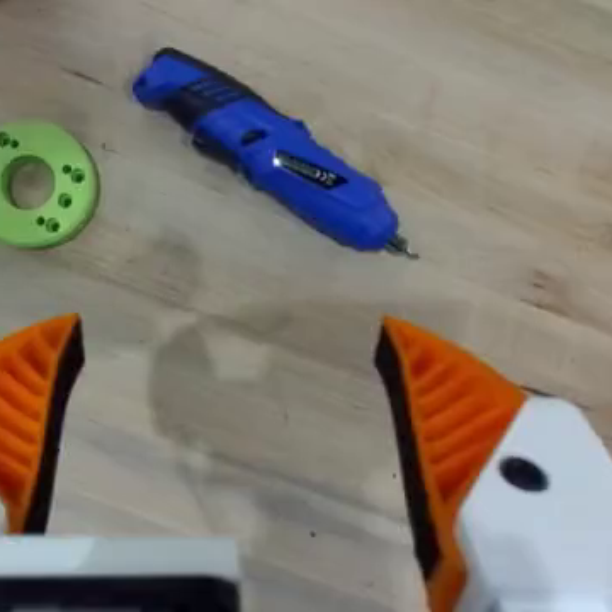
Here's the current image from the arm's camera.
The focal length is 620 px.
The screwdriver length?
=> Approximately 8.6 in
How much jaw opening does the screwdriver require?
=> Approximately 2.1 in
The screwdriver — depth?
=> Approximately 16.0 in
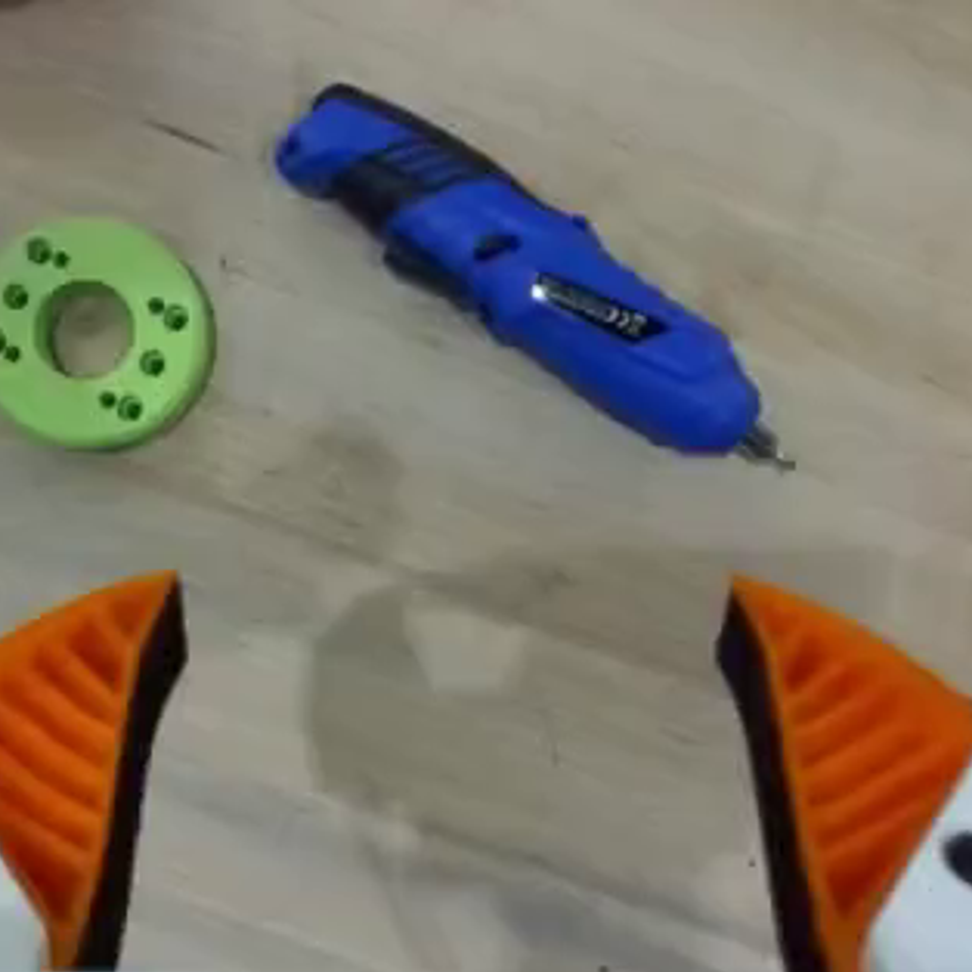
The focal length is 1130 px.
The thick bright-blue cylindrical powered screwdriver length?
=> Approximately 8.6 in
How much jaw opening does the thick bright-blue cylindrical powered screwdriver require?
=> Approximately 2.1 in
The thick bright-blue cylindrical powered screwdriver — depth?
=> Approximately 16.0 in
